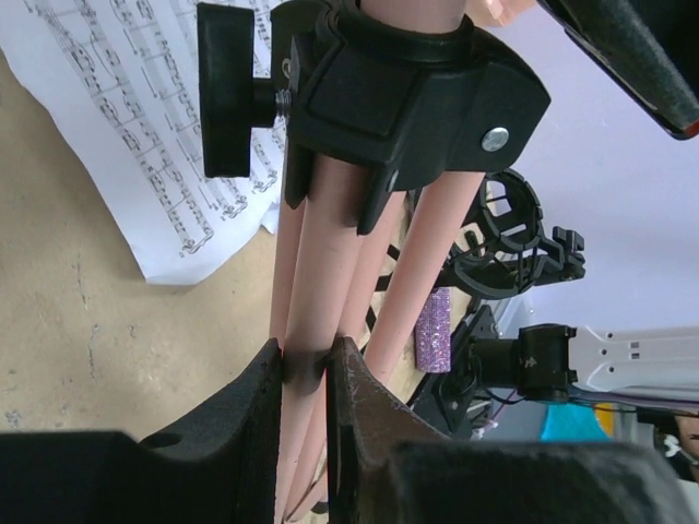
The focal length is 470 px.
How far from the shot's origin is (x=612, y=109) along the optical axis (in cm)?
67.1

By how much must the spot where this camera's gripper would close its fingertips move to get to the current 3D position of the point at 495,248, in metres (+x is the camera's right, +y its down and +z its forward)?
(0.095, -0.034, 0.123)

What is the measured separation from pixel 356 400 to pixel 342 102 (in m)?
0.057

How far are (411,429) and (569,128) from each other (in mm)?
744

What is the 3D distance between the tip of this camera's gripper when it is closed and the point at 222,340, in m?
0.191

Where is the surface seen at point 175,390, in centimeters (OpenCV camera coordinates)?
(-10.9, 8.0, 28.9)

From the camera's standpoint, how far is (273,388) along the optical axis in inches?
4.38

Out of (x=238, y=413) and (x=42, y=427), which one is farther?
(x=42, y=427)

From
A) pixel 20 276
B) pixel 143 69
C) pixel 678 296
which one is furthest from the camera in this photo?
pixel 678 296

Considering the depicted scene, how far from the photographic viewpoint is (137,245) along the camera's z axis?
253 millimetres

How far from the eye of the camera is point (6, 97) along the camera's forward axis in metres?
0.228

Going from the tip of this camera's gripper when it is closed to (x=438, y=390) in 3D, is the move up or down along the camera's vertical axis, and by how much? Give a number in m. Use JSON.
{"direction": "down", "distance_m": 0.123}

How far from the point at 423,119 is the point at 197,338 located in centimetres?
25.4

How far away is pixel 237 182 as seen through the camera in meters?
0.335

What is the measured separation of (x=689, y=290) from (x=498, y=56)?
0.799m

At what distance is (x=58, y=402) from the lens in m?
0.235

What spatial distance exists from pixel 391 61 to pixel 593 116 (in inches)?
28.06

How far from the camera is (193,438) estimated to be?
71 mm

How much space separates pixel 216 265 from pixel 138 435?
0.365 ft

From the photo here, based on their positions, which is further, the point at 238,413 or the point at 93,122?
the point at 93,122

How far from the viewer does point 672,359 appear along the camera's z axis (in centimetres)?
43.7

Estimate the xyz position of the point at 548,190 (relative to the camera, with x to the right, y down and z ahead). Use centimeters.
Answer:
(32.2, -11.5, 76.5)

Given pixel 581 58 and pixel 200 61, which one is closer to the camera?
pixel 200 61

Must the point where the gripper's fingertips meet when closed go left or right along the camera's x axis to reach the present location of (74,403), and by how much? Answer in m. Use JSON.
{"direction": "left", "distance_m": 0.133}

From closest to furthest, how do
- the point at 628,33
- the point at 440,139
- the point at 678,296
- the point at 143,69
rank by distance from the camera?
the point at 628,33, the point at 440,139, the point at 143,69, the point at 678,296

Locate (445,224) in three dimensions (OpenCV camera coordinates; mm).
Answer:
(27, -10, 131)

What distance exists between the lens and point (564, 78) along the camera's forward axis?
684 millimetres
